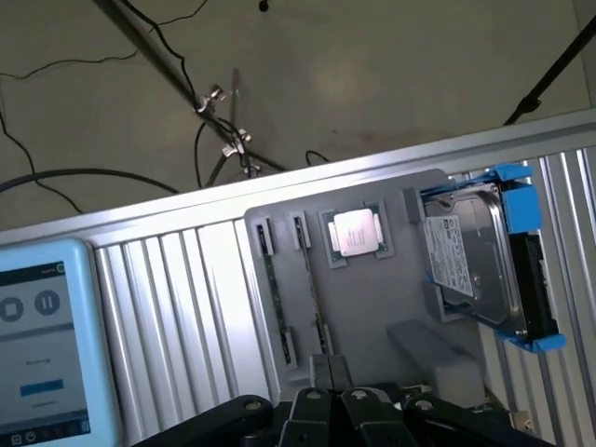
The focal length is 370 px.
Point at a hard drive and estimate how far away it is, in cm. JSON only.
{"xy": [487, 270], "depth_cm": 24.2}
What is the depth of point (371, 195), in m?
0.365
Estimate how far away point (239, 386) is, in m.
0.373
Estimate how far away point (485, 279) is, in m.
0.247
